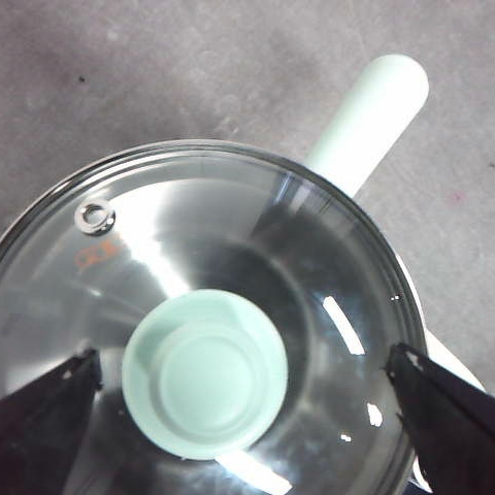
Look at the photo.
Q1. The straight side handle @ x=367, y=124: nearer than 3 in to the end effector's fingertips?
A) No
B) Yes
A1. A

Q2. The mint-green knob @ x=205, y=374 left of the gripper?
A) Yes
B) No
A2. A

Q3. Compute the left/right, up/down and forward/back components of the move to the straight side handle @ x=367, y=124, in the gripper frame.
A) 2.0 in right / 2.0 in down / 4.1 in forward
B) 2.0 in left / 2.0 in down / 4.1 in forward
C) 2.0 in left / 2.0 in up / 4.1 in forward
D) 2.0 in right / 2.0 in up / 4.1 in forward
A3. D

